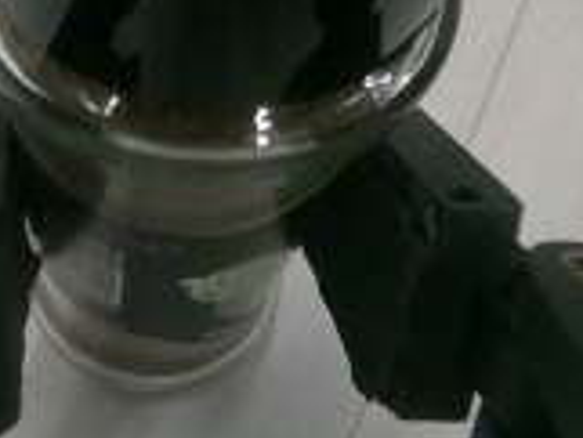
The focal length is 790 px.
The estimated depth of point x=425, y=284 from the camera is 8 centimeters.
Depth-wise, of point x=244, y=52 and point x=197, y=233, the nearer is point x=244, y=52.
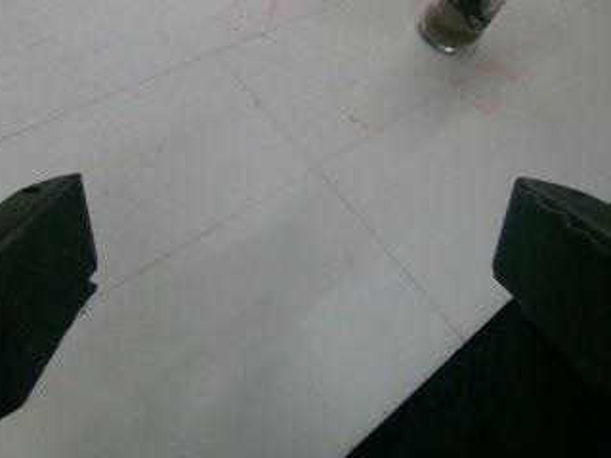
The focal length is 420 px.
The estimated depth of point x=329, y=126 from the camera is 23 centimeters.
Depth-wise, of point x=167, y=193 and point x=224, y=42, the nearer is point x=167, y=193.
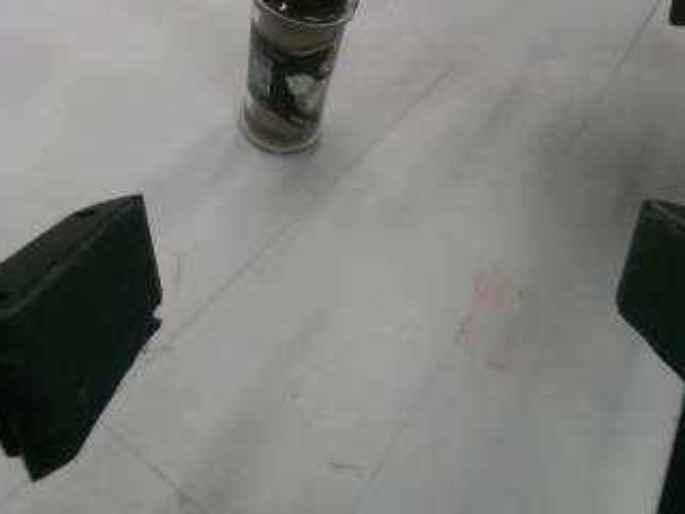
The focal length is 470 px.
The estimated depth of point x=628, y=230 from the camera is 26 centimeters.
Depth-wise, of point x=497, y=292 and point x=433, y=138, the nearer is point x=497, y=292.
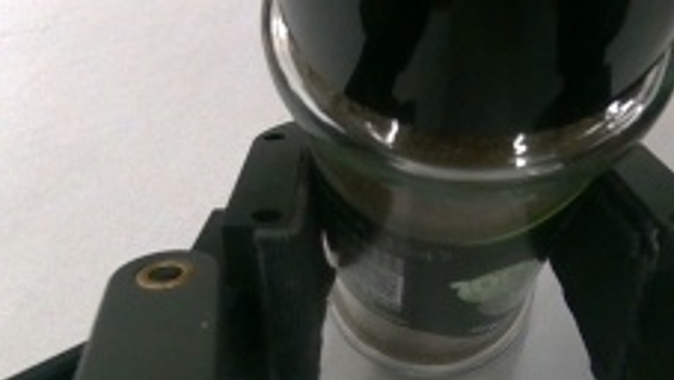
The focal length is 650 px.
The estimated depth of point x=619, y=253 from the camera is 7 centimeters.
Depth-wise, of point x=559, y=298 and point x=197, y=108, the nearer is point x=559, y=298.
